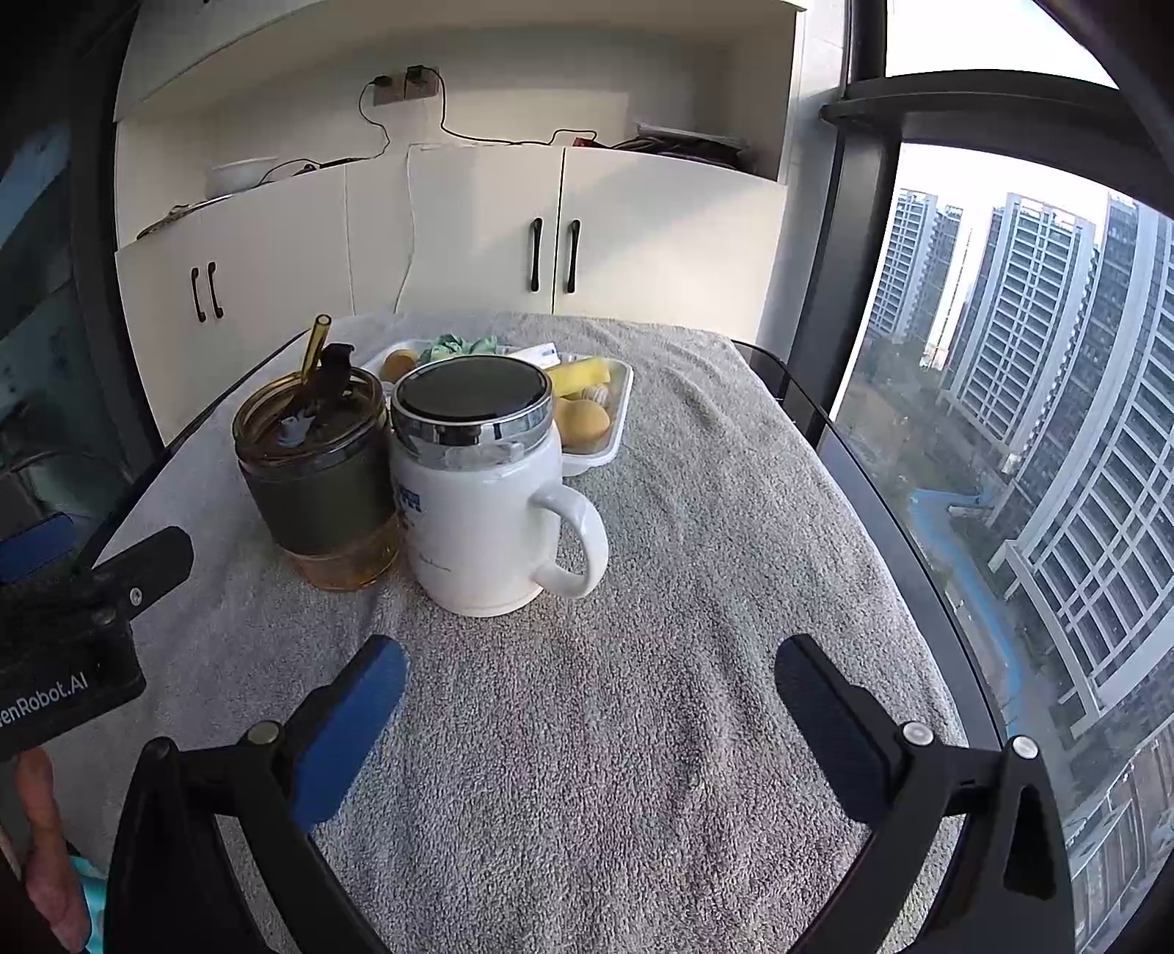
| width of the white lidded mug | 8 centimeters |
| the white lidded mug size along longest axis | 14 centimeters |
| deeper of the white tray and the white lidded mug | The white tray |
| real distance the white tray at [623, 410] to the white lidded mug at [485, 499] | 21 centimeters |
